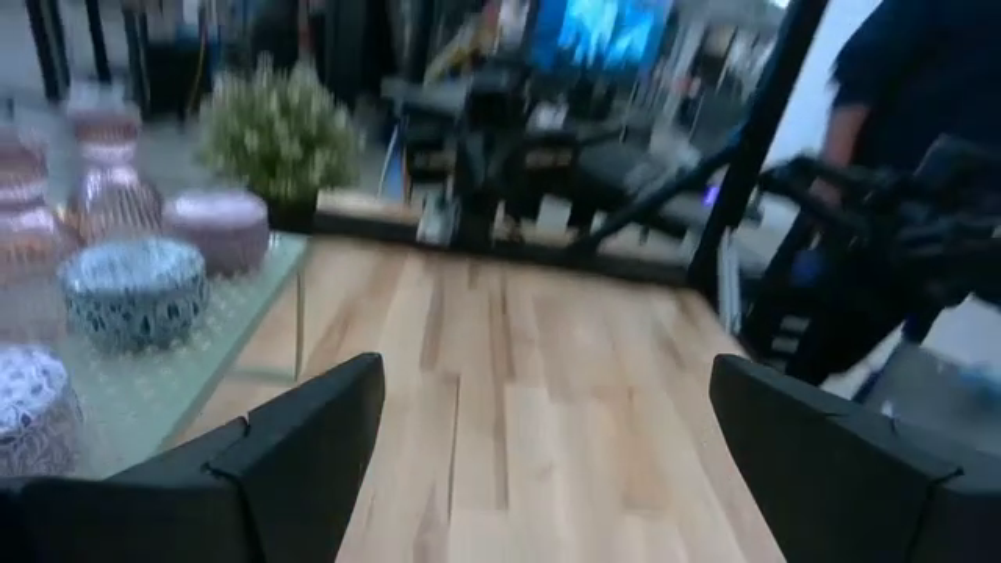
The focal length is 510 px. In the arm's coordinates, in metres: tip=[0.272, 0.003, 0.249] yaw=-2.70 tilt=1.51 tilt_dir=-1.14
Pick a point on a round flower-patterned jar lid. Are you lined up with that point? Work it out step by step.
Round flower-patterned jar lid: pixel (141, 266)
Going straight down, the gripper lands: below the picture
Error right in the picture ~ -0.179 m
Error up in the picture ~ 0.132 m
Picture right, in the arm's axes = (cos(yaw), sin(yaw)) = (cos(-2.70), sin(-2.70)) = (-0.904, -0.427)
Picture up, in the arm's axes = (-sin(yaw), cos(yaw)) = (0.427, -0.904)
Move = error right * picture right + error up * picture up = -0.179 * (-0.904, -0.427) + 0.132 * (0.427, -0.904) = (0.218, -0.043) m
New position = tip + move = (0.272, 0.003) + (0.218, -0.043) = (0.490, -0.040) m
Distance to move = sqrt(0.218**2 + (-0.043)**2) = 0.222 m
Lined up (within 0.02 m)? 0.222 >= 0.02, so no
